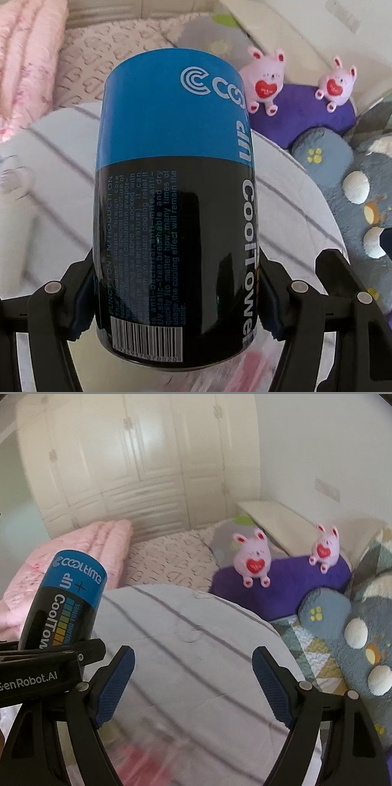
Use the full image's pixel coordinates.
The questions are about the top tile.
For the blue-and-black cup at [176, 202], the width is 59 mm.
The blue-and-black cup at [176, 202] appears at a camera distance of 72 mm.
